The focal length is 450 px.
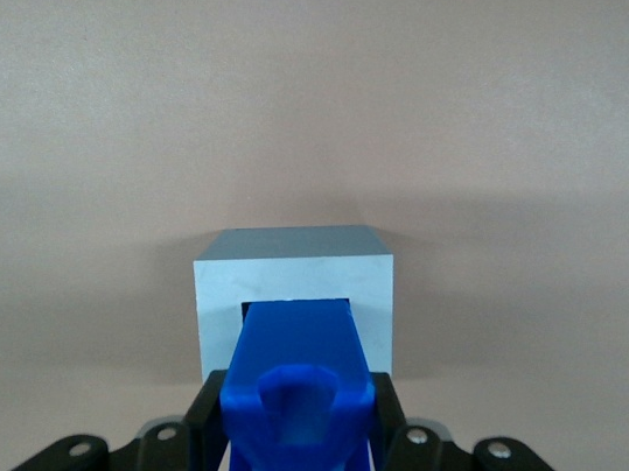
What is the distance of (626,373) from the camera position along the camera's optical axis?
0.31 m

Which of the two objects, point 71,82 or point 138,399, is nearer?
point 71,82

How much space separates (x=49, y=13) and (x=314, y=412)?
0.26 m

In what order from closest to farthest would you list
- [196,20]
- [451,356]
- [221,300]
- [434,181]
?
[221,300]
[196,20]
[434,181]
[451,356]

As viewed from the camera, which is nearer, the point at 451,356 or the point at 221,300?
the point at 221,300

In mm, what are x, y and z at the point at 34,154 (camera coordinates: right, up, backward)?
(-162, 47, -265)

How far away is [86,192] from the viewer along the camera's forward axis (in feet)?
0.89

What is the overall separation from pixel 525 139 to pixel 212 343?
0.22 m

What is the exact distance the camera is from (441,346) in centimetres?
30.0

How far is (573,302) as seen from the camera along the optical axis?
29.9 centimetres

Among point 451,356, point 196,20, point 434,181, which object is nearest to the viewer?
point 196,20

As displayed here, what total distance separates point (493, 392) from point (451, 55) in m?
0.23

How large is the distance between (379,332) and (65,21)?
239 millimetres

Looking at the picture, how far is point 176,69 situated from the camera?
0.26 meters

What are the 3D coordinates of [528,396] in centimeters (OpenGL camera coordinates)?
(15.1, -11.5, -31.1)

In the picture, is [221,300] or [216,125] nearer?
[221,300]

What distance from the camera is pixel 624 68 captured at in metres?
0.27

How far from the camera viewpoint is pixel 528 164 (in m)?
0.28

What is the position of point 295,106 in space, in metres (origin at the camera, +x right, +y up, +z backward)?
(-0.011, 0.076, -0.266)

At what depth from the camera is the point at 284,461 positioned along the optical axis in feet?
0.41

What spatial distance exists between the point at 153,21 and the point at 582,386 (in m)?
0.37

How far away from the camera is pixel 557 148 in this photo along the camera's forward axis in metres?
0.28

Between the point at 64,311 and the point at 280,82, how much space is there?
0.634 ft
